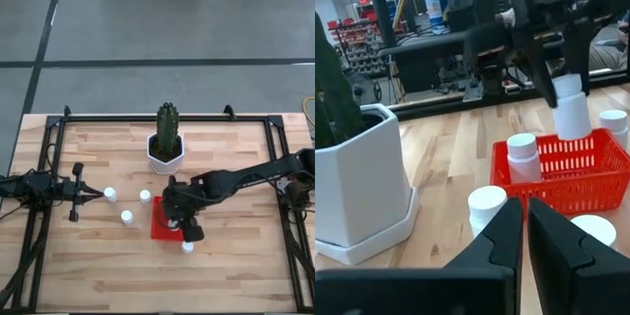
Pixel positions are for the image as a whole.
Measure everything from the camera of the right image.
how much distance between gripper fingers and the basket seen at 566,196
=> 8.6 inches.
